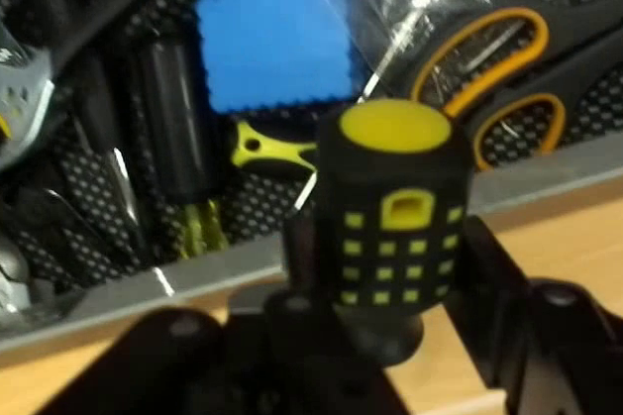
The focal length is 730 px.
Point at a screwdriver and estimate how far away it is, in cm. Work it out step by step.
Position in the image: (391, 214)
Endpoints: (388, 317), (398, 100)
Apparent span = √((398 - 388)² + (317 - 100)²) = 217 px
Physical span ≈ 4.6 cm
Distance = focal length · physical span / apparent span = 730 · 4.6 / 217 = 15.5 cm
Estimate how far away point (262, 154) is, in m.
0.320
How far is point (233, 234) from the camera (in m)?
0.352
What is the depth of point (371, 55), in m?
0.304
